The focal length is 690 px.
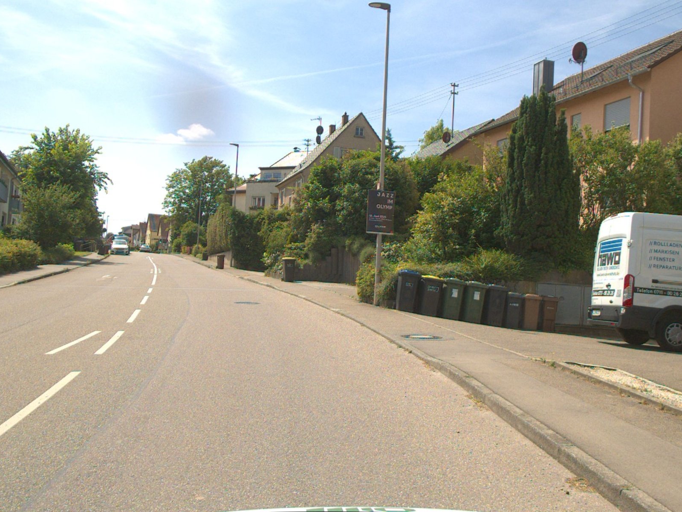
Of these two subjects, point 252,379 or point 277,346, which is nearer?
point 252,379

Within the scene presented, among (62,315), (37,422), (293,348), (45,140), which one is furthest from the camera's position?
(45,140)

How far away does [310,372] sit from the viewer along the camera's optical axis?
368 inches

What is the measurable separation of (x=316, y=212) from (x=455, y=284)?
16.6m

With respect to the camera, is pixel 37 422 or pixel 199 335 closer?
pixel 37 422

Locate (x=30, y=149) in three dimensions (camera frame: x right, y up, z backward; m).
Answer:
(-23.03, 7.54, -50.43)

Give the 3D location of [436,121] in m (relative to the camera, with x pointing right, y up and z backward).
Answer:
(9.01, 12.09, -65.07)

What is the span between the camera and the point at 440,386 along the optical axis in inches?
330

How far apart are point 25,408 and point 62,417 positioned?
0.71m

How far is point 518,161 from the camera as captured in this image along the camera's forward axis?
1978cm

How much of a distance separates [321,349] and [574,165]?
13.3 m

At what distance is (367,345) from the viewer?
39.7ft

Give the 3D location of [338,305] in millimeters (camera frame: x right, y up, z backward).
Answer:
(-86, -1395, -20496)

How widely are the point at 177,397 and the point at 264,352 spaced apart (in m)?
3.60

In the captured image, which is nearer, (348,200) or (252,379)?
(252,379)

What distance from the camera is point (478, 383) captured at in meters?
8.04

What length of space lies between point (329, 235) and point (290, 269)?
313 centimetres

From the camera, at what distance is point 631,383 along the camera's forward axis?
329 inches

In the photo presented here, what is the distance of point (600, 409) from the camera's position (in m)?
6.68

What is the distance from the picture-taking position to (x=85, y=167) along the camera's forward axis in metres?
52.4

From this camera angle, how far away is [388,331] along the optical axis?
14044 mm

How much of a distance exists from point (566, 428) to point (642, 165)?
17.1 meters

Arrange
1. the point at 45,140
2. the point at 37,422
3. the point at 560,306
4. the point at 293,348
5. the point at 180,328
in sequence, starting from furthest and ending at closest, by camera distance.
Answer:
the point at 45,140 → the point at 560,306 → the point at 180,328 → the point at 293,348 → the point at 37,422
